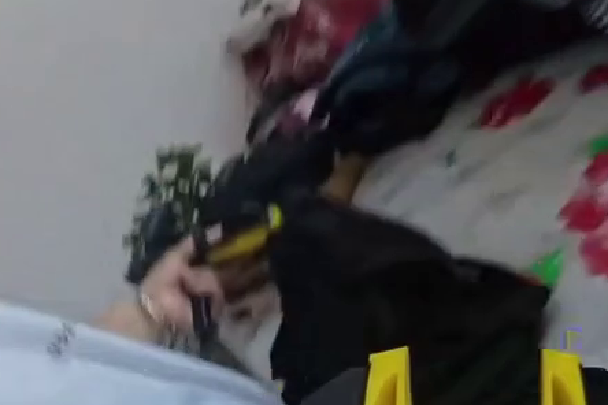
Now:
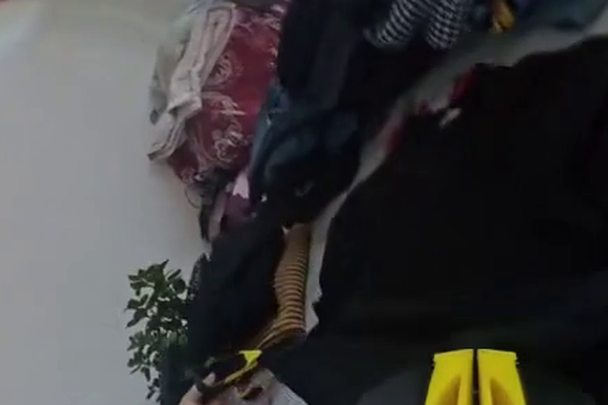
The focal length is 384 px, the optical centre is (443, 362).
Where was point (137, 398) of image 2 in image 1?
[117, 284]
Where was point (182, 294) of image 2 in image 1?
[204, 188]
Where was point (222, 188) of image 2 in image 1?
[285, 98]
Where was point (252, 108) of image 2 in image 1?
[346, 32]
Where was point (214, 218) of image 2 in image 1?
[266, 124]
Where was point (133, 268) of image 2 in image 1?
[164, 144]
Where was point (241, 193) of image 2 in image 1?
[303, 110]
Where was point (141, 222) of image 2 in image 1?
[190, 106]
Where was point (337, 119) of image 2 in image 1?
[439, 65]
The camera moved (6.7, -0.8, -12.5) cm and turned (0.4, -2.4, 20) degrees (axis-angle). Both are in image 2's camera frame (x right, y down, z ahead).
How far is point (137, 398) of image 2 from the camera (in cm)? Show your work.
Match in image 1: (117, 284)
Lens distortion: too large to triangulate
Estimated depth ≈ 140.2 cm
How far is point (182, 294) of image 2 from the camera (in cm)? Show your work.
Match in image 1: (204, 188)
Lens distortion: too large to triangulate
Estimated depth ≈ 117.3 cm
